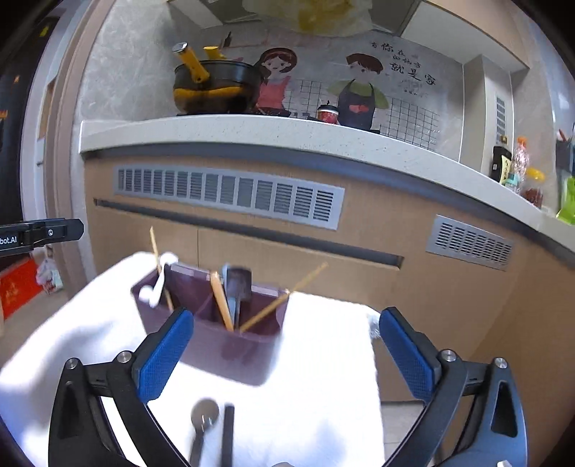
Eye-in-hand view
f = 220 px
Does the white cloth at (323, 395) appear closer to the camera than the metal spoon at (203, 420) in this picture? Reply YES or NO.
NO
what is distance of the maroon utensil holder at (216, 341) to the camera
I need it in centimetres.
21.0 centimetres
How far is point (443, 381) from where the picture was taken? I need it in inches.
1.9 inches
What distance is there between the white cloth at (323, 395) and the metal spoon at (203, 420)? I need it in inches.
6.1 inches
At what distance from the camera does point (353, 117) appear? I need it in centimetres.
80.2 centimetres
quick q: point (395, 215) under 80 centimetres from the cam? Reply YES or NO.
YES
